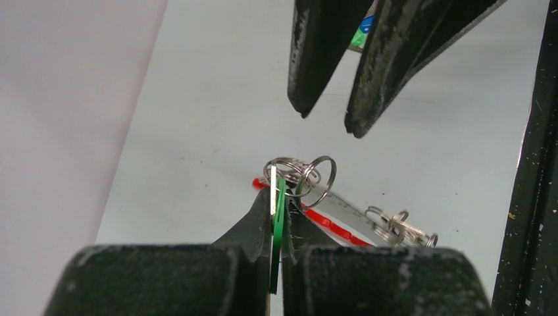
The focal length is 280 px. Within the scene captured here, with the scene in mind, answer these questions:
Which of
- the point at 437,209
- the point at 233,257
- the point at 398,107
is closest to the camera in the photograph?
the point at 233,257

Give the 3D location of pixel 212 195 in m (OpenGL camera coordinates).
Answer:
(-0.120, -0.066, -0.496)

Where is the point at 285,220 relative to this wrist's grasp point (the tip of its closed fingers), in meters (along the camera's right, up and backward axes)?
(0.003, -0.002, 0.052)

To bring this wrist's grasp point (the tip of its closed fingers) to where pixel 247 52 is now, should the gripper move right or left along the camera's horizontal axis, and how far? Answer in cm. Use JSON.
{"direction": "left", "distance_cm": 6.0}

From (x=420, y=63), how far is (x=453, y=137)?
301 mm

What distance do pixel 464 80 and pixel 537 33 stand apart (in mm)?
85

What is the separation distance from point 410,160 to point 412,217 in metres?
0.072

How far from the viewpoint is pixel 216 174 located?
502 millimetres

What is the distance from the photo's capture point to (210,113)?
1.761 feet

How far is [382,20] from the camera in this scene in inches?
2.84

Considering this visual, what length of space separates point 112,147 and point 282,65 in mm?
428

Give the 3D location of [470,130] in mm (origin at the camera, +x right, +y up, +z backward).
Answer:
(227, 33, -336)

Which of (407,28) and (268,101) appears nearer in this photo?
(407,28)

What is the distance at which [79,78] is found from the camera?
1.803ft

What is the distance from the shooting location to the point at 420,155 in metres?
0.356

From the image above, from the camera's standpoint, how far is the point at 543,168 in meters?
0.298

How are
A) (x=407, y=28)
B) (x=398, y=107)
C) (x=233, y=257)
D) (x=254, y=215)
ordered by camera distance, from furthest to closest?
(x=398, y=107) → (x=254, y=215) → (x=407, y=28) → (x=233, y=257)

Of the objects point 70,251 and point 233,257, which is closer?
point 233,257

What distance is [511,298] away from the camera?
0.952 ft

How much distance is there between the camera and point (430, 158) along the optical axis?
0.350 metres

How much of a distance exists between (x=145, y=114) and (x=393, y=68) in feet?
2.114

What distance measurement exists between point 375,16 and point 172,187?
1.757 feet

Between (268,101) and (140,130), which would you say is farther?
(140,130)

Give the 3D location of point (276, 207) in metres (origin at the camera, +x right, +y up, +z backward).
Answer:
(-0.002, -0.019, -0.110)

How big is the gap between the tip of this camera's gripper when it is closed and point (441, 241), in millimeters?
271

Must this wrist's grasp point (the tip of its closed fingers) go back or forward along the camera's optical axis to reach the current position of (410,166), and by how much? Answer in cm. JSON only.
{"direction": "forward", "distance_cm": 21.0}

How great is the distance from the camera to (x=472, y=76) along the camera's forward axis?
34.6 centimetres
